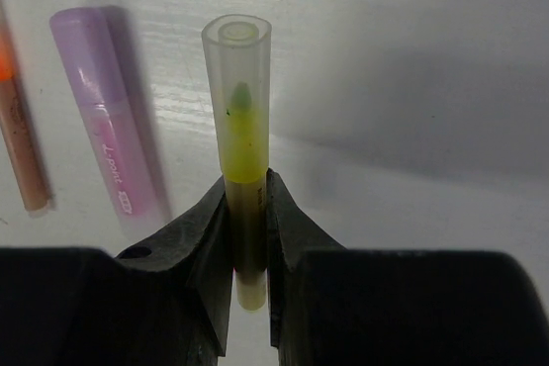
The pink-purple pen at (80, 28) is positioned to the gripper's left.
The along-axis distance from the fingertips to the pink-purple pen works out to 5.1cm.
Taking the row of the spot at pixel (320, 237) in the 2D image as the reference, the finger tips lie above it.
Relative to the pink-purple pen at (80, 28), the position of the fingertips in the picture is lower.
